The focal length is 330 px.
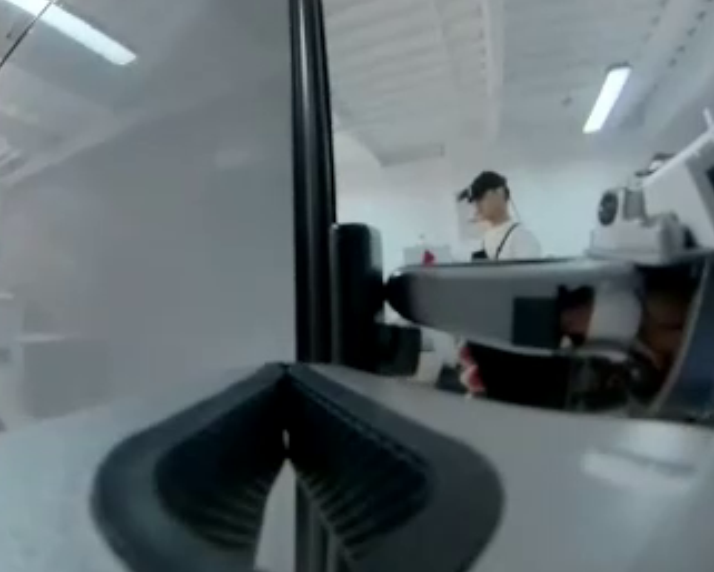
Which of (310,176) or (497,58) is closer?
(310,176)

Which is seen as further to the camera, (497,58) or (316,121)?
(497,58)

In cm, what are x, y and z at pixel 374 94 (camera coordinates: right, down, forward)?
(21.5, -156.7, 254.4)

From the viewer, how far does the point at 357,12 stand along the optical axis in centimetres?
159.2

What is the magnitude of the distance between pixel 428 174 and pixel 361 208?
87.0 cm

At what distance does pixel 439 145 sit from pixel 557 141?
1.317 meters

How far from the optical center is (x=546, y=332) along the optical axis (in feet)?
0.391

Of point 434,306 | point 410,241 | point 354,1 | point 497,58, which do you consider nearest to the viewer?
point 434,306

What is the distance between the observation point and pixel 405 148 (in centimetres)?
373.9

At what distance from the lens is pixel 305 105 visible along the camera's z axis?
5.99 inches

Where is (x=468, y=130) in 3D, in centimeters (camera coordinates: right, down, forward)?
(125.1, -158.3, 337.7)

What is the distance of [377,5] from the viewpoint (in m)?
1.553

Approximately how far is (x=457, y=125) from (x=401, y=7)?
5.963ft

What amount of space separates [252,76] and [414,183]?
154.03 inches

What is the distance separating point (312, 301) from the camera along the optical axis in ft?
0.485

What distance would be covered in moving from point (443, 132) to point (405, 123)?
20.69 inches

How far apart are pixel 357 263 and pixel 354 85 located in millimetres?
2733

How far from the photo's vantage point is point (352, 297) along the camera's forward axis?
0.144m

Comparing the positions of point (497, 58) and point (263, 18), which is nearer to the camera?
point (263, 18)

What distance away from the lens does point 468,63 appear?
2.204 metres

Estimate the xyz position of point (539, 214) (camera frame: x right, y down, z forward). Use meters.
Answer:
(1.962, -0.669, 3.509)

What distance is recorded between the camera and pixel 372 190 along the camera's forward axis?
3.969 metres

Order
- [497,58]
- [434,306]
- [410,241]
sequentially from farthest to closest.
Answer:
[410,241], [497,58], [434,306]
